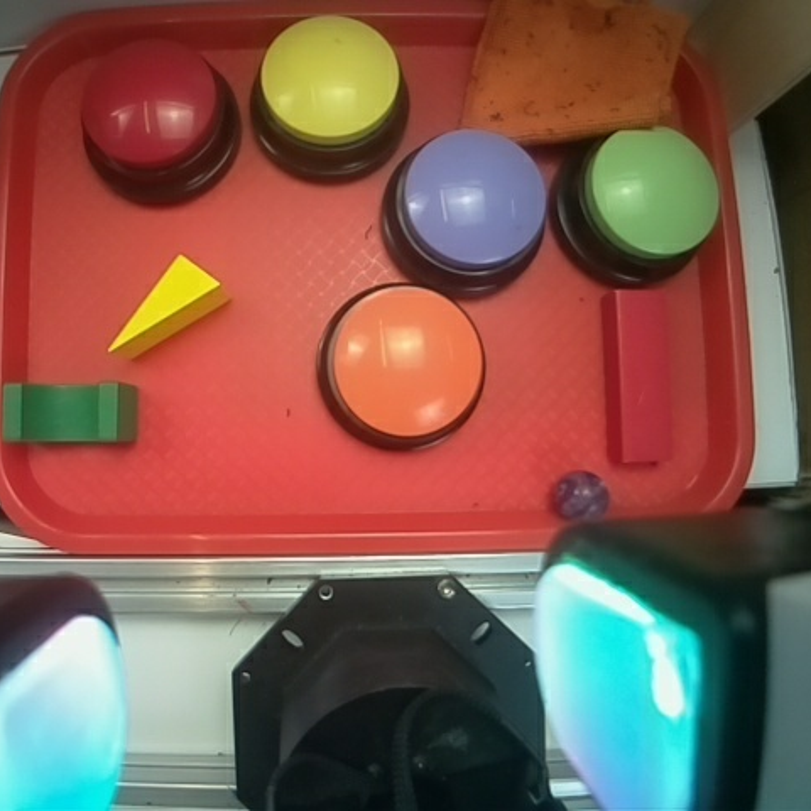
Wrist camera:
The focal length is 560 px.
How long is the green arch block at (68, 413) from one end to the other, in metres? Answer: 0.066m
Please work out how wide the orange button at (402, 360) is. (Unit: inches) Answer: 3.1in
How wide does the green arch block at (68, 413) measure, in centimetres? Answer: 2.9cm
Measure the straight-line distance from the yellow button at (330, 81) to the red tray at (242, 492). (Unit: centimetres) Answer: 21.0cm
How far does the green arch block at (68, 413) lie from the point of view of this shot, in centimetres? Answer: 27.8cm
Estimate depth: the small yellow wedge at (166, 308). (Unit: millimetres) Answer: 270mm
